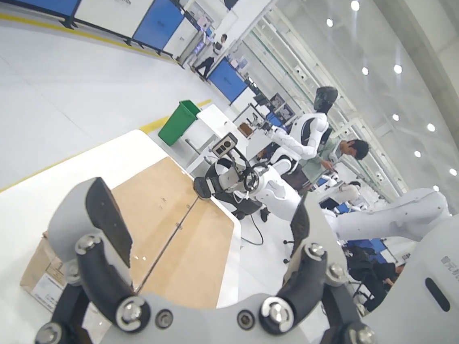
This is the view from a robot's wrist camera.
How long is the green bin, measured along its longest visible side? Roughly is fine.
About 54 cm.

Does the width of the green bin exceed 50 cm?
No.

